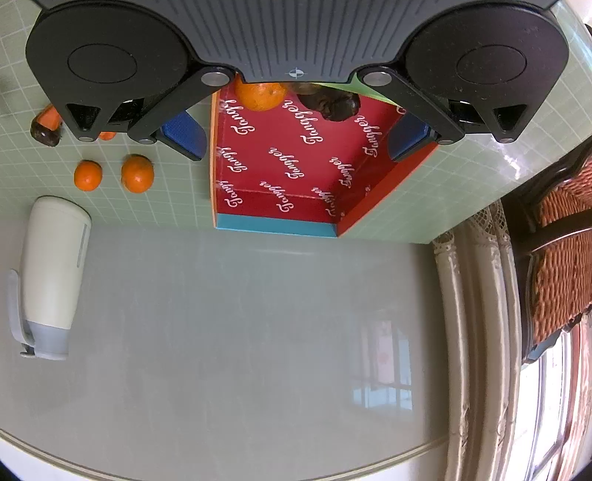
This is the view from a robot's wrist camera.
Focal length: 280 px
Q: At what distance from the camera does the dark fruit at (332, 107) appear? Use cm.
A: Roughly 18.8 cm.
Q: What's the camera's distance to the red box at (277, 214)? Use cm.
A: Close to 35.7 cm.
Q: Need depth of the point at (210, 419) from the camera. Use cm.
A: That's 39.2 cm.
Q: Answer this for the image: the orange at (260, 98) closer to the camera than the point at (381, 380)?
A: yes
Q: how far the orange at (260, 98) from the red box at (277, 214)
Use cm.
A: I get 19.9 cm.
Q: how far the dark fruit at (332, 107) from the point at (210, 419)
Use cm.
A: 51.3 cm or so.
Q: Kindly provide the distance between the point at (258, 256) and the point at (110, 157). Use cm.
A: About 33.3 cm, straight-line.
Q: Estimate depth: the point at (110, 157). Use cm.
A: I'd estimate 26.7 cm.
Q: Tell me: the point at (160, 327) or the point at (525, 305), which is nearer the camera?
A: The nearer one is the point at (160, 327).
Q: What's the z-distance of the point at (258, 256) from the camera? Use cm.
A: Somewhere near 53.0 cm.
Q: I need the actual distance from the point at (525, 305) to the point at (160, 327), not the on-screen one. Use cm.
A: Just about 87.0 cm.
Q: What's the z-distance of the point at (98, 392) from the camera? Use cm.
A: Roughly 34.2 cm from the viewpoint.
